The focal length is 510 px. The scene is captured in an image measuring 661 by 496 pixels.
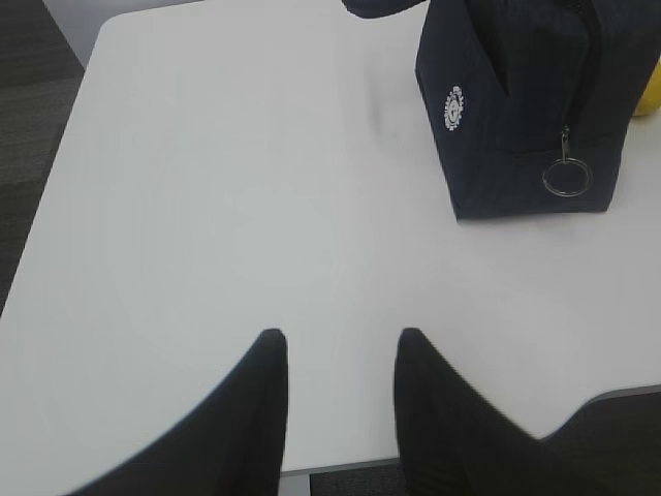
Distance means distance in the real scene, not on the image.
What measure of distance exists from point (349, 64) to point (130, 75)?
8.52 inches

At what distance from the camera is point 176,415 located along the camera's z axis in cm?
29.2

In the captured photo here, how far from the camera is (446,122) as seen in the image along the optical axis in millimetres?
357

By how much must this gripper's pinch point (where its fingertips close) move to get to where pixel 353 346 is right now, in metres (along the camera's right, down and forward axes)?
(0.010, 0.037, 0.189)

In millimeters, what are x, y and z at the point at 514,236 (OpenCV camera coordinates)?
(125, 2, 351)

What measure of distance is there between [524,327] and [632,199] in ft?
0.456

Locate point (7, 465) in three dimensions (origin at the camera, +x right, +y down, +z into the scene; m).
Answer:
(-0.179, 0.128, 0.280)

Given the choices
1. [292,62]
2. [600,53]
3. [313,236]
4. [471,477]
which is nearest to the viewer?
[471,477]

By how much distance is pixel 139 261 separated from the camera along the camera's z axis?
36.1 cm

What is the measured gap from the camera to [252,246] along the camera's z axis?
362 millimetres

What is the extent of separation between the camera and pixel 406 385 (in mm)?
103

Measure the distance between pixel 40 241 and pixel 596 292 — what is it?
38.8 centimetres

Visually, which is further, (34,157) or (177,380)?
(34,157)

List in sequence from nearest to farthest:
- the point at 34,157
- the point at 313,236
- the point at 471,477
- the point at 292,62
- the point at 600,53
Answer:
the point at 471,477 < the point at 600,53 < the point at 313,236 < the point at 292,62 < the point at 34,157

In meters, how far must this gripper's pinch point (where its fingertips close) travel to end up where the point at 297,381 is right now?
0.188

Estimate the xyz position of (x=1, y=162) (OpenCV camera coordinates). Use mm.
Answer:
(-917, -194, 1409)

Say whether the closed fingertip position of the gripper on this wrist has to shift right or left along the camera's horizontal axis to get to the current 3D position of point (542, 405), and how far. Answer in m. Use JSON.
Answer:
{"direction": "right", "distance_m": 0.112}

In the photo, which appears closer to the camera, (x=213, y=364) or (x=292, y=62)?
(x=213, y=364)

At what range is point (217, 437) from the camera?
74 millimetres

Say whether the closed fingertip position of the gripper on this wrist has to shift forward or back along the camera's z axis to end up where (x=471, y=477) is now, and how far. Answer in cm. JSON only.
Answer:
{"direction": "back", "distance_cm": 5.4}

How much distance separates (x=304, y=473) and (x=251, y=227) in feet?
0.568

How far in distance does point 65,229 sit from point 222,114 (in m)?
0.163

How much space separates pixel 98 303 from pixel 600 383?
0.314 metres

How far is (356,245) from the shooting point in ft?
1.168

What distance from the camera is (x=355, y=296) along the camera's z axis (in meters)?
0.331

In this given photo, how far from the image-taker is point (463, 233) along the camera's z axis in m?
0.356
